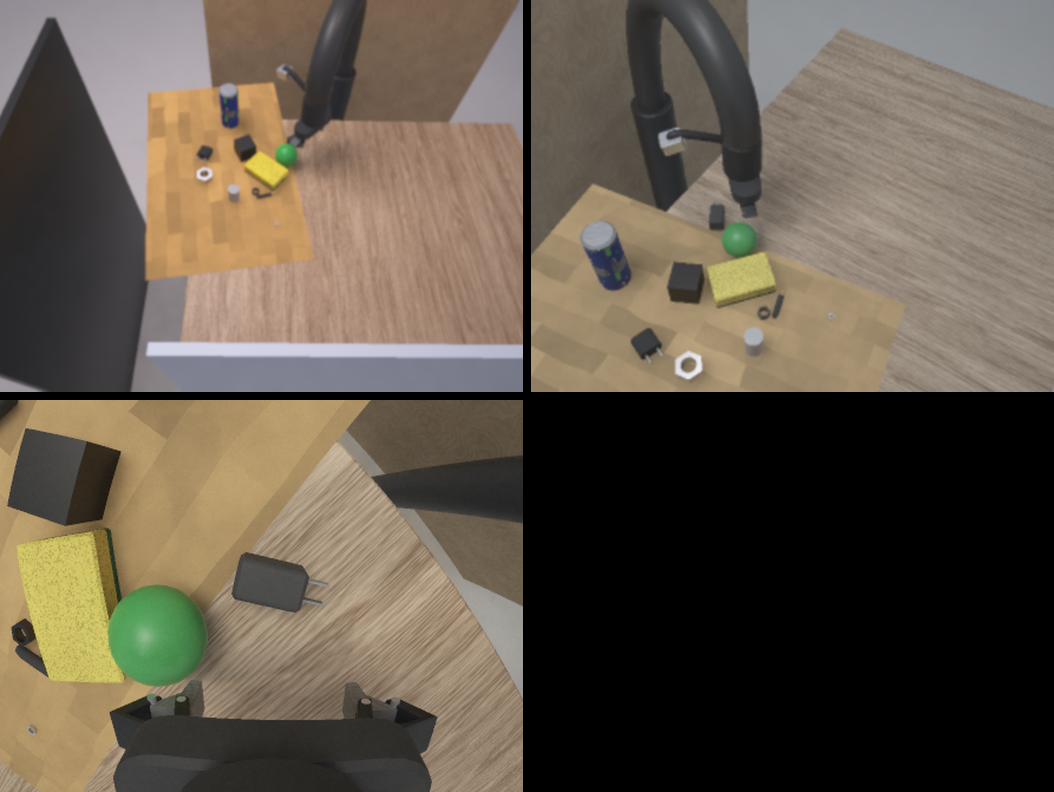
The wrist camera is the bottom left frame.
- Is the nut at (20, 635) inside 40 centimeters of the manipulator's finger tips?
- Yes
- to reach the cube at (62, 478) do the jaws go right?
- No
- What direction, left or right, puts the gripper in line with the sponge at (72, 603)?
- Left
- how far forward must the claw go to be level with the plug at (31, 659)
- Approx. 4.7 centimeters
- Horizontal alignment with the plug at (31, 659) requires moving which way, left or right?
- Left
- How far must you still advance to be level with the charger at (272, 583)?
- Approx. 3.8 centimeters
